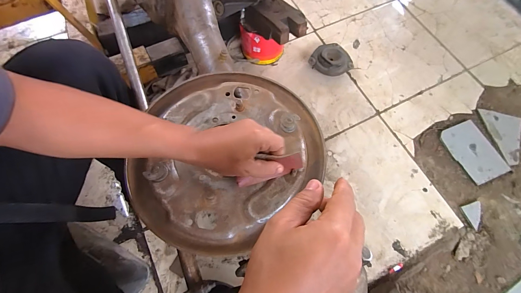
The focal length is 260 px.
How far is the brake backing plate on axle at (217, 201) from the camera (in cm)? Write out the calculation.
Endpoints: (125, 163), (325, 163)
Actual size: about 31.4 cm
Apparent size = 325 - 125 = 200 px
Depth = focal length * actual size / apparent size = 260 * 31.4 / 200 = 40.8 cm
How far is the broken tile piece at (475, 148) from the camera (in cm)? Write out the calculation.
Endpoints: (451, 126), (494, 178)
Actual size: about 21.2 cm
Apparent size = sqrt((494 - 451)^2 + (178 - 126)^2) = 67 px
Depth = focal length * actual size / apparent size = 260 * 21.2 / 67 = 82.3 cm
